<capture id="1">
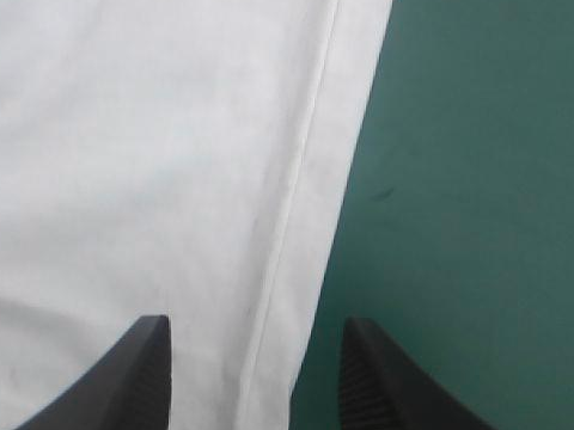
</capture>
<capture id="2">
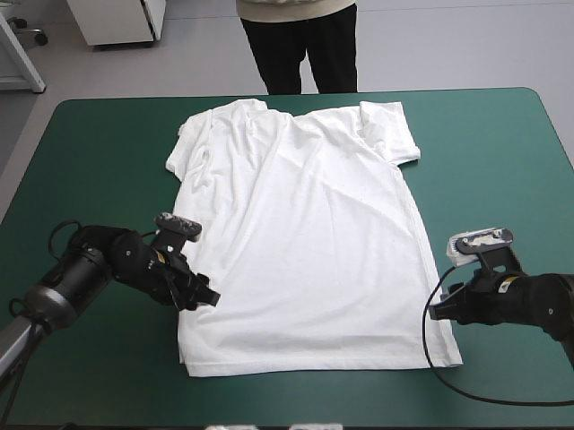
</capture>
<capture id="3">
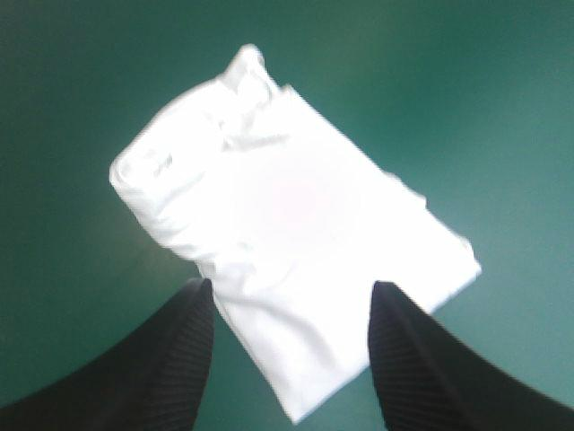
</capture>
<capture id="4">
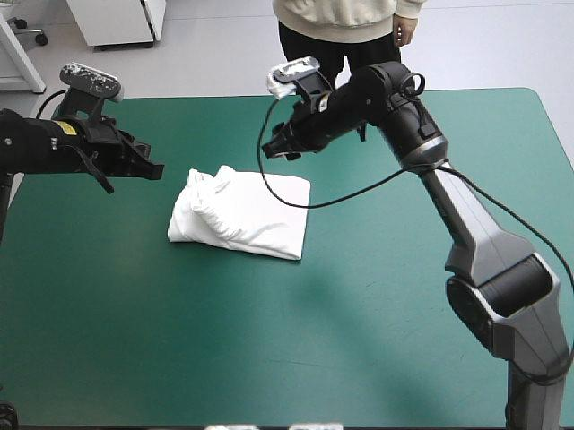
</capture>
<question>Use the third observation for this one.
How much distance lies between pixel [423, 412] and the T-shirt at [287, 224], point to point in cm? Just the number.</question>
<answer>27.8</answer>
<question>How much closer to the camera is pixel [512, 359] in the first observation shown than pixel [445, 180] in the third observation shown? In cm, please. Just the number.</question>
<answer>13.6</answer>
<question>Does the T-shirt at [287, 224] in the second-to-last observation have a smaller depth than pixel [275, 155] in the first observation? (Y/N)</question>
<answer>N</answer>
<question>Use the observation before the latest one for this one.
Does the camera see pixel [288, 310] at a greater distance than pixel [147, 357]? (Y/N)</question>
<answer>Y</answer>
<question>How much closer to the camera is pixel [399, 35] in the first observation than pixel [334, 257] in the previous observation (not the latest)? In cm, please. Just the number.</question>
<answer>13.0</answer>
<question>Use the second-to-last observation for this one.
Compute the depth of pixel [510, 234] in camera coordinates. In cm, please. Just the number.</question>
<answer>32.0</answer>
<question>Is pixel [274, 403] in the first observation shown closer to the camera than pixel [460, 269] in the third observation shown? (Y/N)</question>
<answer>Y</answer>
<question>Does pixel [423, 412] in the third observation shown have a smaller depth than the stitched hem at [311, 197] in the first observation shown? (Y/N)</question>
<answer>Y</answer>
